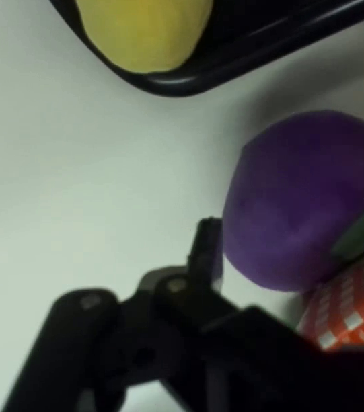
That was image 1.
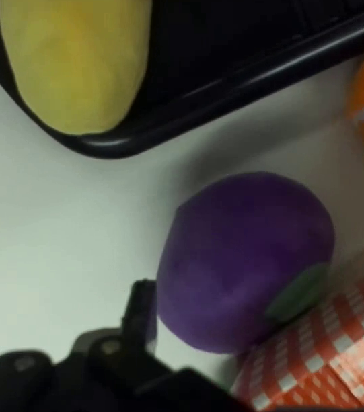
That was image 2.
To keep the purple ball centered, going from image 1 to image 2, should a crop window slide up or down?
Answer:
Down
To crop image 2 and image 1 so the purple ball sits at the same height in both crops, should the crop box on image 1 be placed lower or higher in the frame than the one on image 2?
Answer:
Higher
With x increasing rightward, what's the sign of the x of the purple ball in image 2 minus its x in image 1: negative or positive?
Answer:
Negative
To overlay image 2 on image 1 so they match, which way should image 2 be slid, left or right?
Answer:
Right
